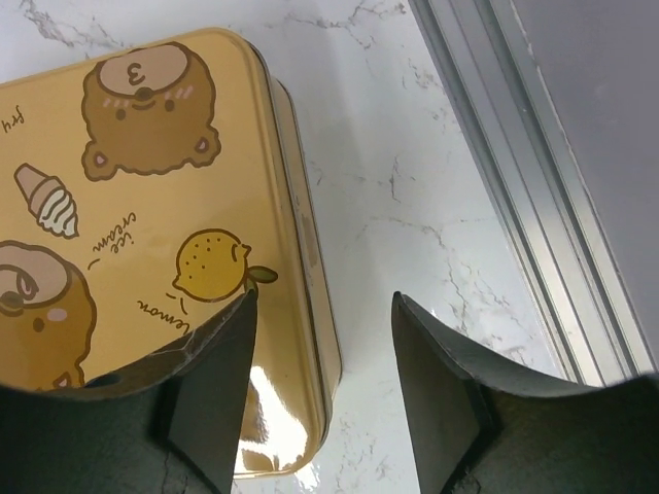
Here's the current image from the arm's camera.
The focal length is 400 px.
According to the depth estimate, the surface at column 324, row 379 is 16.8 centimeters from the camera.
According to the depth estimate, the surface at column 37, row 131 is 16.9 centimeters from the camera.
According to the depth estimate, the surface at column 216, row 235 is 16.0 centimeters from the camera.
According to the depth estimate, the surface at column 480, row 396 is 6.5 centimeters from the camera.
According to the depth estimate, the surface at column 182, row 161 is 16.1 centimeters from the camera.
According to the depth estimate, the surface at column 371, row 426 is 22.7 centimeters from the camera.
